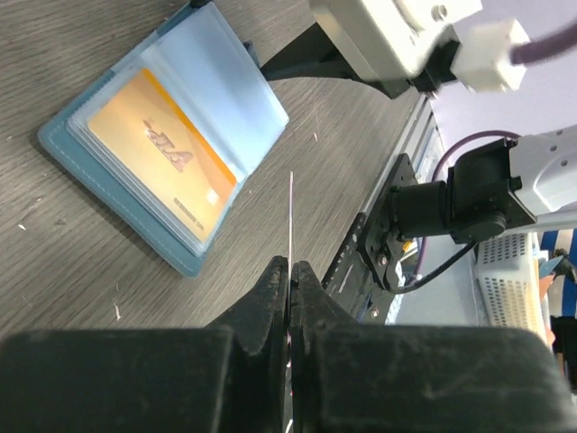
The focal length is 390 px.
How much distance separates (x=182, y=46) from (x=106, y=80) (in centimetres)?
5.5

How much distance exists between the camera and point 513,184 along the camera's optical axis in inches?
13.91

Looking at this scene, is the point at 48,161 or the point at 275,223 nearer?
the point at 48,161

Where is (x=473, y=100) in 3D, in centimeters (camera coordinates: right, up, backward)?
(31.2, 19.5, -64.9)

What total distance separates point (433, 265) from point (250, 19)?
41.3 centimetres

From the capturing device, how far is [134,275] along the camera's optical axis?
19.8 centimetres

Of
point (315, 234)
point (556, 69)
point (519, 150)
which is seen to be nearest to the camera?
point (315, 234)

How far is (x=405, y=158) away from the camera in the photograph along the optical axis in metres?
0.515

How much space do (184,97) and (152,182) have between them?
0.188ft

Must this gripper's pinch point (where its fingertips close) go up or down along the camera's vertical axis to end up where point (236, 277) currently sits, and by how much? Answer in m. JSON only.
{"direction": "down", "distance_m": 0.021}

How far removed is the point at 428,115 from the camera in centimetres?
67.1

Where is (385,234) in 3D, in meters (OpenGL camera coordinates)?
(0.107, -0.020, -0.427)

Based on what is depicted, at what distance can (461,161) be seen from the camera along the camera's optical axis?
15.96 inches

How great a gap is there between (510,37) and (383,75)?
0.042m

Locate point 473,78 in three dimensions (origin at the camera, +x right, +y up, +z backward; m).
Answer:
(0.065, 0.048, -0.135)

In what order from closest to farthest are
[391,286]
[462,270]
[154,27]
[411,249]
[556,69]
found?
[154,27], [391,286], [411,249], [556,69], [462,270]

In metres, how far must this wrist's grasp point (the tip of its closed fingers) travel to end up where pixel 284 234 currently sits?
0.153

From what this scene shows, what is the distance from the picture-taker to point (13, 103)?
0.163 m

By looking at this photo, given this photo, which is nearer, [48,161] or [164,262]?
[48,161]

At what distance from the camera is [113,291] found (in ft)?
0.615

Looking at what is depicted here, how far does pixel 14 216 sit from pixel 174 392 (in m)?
0.164

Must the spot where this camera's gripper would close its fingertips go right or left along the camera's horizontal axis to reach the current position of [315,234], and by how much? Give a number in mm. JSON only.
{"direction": "right", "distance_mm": 23}

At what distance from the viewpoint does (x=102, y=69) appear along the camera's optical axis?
198mm

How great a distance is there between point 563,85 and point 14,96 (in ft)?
2.234

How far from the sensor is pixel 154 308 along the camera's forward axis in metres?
0.204

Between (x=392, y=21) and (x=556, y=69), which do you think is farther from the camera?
(x=556, y=69)

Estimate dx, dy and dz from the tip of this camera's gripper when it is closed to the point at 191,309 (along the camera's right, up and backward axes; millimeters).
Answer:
(-55, -35, -73)
